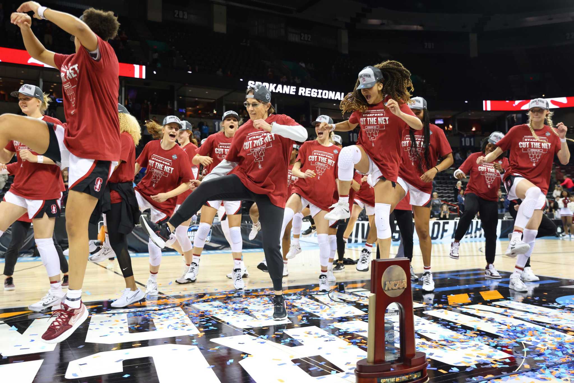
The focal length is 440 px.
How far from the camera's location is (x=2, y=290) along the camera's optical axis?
484 cm

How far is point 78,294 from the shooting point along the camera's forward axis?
263 cm

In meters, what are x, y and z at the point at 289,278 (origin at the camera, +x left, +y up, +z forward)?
(-0.03, -1.14, 5.69)

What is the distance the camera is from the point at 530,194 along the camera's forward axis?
4.67 m

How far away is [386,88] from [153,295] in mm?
3026

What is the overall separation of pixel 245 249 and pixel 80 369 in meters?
8.10

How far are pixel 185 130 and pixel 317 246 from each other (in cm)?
615

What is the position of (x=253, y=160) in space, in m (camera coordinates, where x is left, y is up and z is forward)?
(0.28, 0.26, 3.64)

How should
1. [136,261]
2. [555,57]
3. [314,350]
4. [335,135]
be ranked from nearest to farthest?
[314,350]
[335,135]
[136,261]
[555,57]

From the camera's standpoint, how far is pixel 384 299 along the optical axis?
2008 mm

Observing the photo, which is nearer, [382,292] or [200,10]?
[382,292]

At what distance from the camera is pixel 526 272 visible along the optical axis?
16.9 feet

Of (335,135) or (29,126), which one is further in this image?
(335,135)

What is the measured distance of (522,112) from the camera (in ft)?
86.5

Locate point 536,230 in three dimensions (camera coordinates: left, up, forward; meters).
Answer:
(-2.79, -0.44, 4.88)

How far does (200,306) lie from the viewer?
383 cm

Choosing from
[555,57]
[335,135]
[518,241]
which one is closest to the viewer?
[518,241]

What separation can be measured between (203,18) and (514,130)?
21.8 m

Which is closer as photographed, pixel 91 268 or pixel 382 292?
pixel 382 292

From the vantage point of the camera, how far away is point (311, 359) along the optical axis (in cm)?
240

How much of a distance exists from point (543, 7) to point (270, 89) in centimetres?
1963

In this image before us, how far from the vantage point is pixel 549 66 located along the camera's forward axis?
26.4m

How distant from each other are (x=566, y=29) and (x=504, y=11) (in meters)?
3.90
